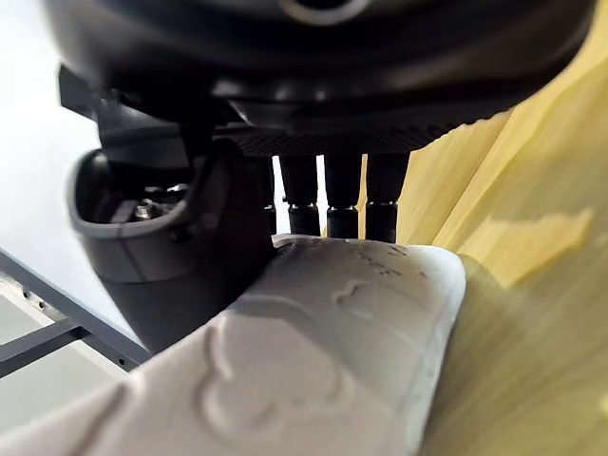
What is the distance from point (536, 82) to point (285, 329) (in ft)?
0.204

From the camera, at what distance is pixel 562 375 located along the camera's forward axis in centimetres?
5.7

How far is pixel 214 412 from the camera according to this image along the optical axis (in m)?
0.043

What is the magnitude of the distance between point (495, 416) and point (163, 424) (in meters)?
0.071

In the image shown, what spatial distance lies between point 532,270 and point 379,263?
43 millimetres

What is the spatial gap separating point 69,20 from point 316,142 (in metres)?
0.053

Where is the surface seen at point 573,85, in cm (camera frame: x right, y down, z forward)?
(10.2, -5.7, 11.0)

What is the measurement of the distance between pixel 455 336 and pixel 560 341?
38 millimetres

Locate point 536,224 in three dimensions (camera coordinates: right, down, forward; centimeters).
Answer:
(7.0, -0.2, 8.9)

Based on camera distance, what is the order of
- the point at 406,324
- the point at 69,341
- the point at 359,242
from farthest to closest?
the point at 69,341
the point at 359,242
the point at 406,324

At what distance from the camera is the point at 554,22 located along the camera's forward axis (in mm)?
38

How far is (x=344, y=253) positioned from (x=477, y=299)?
2.09 inches

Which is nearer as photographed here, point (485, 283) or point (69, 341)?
point (485, 283)

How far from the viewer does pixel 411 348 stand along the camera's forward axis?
61 millimetres

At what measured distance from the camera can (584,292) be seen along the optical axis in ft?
0.204

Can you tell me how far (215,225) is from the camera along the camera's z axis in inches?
2.22

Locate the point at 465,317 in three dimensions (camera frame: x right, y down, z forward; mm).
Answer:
(52, 29, 97)

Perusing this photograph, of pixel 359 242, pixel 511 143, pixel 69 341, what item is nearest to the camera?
pixel 359 242

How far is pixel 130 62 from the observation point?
0.044 m

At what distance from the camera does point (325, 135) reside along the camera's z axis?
75 mm

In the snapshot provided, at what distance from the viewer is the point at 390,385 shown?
54 millimetres

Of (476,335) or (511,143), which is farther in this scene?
(511,143)

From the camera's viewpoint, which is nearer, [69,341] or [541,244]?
[541,244]
